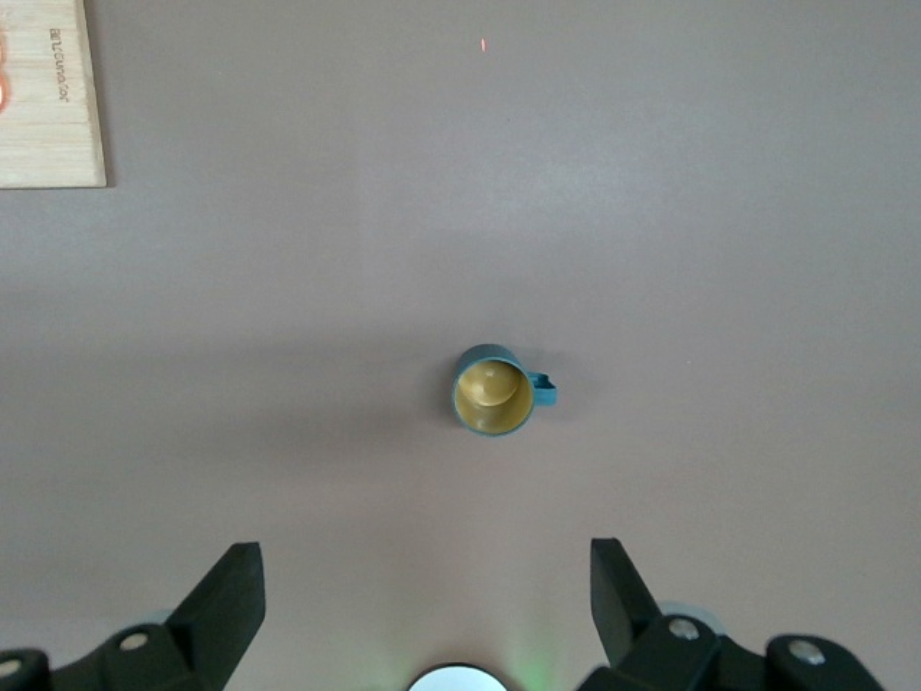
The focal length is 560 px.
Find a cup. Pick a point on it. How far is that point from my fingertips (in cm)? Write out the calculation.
Where the fingertips would meet: at (427, 550), depth ≈ 16.4 cm
Cup: at (497, 395), depth ≈ 63.2 cm
Ahead = object depth - fingertip depth = 63.2 - 16.4 = 46.8 cm
Right of the fingertips ≈ 4.8 cm
Down from the fingertips ≈ -0.6 cm
Distance = √(ahead² + right² + down²) = √(46.8² + 4.8² + (-0.6)²) = 47.0 cm
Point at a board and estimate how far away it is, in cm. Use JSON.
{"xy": [49, 115], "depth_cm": 58.8}
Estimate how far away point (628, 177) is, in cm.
60.3
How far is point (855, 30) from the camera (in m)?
0.57
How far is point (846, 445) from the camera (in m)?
0.65
